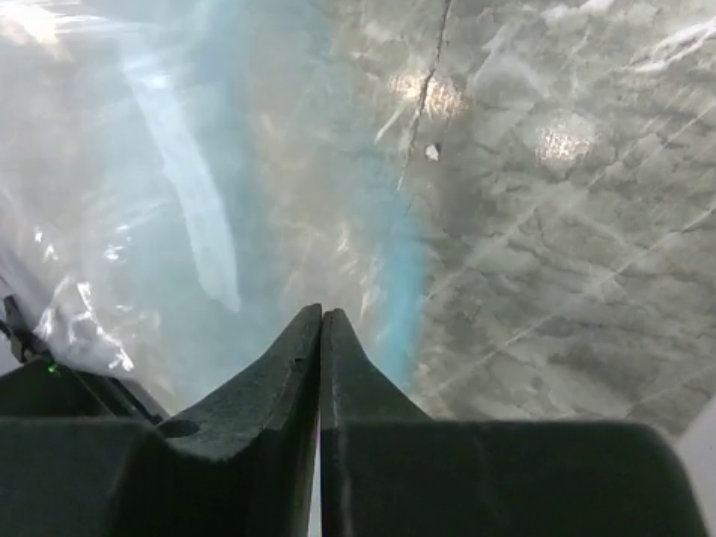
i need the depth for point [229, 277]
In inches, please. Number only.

11.6

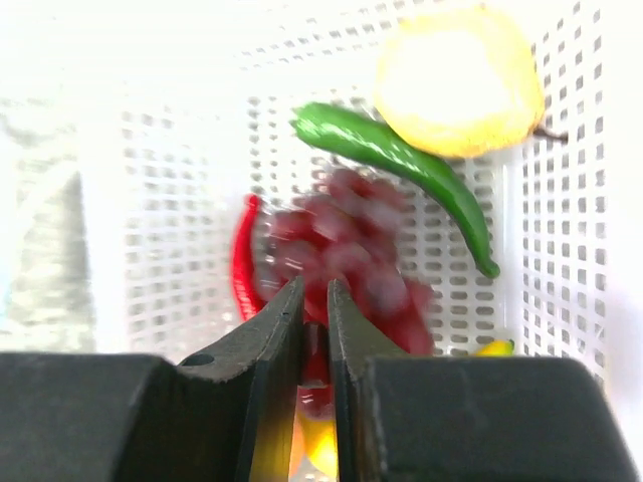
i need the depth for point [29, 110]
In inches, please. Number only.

15.1

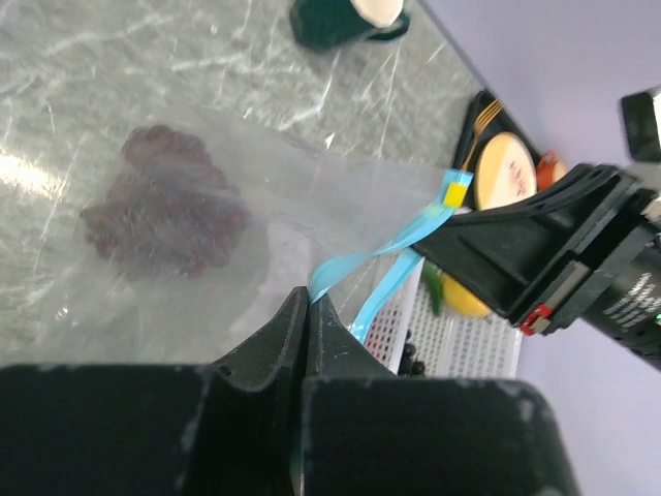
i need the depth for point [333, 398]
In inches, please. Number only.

1.3

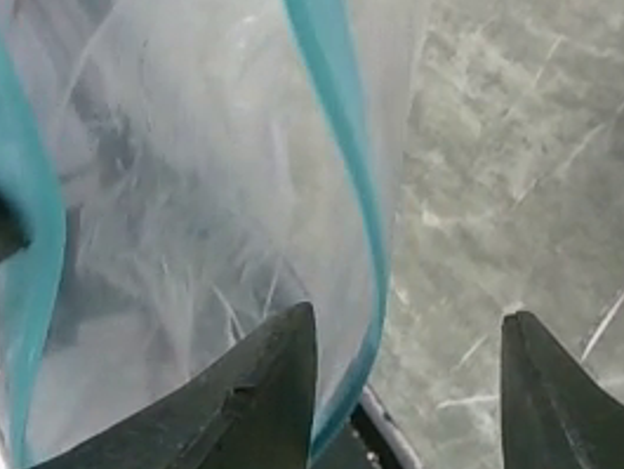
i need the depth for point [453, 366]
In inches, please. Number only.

14.1

